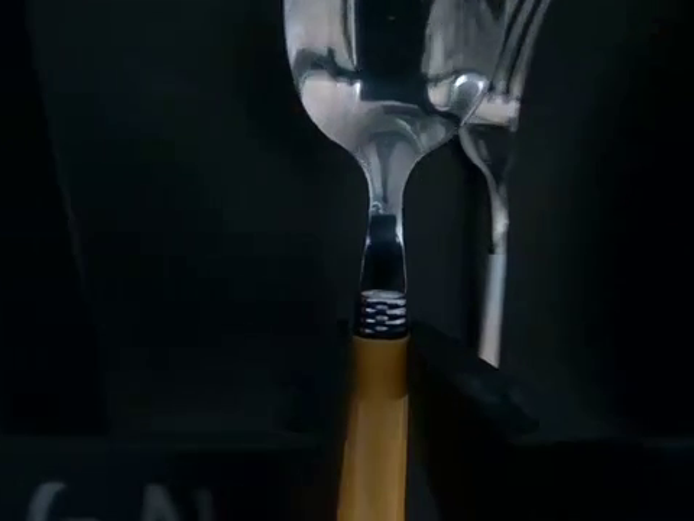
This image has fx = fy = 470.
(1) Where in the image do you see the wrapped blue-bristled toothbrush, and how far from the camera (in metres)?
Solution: Not in the image.
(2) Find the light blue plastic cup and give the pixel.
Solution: Not found.
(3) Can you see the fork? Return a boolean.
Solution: True
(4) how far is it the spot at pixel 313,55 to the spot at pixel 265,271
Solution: 0.050 metres.
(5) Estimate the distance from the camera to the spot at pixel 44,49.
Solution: 0.088 metres.
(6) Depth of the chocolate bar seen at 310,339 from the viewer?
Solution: Not in frame.
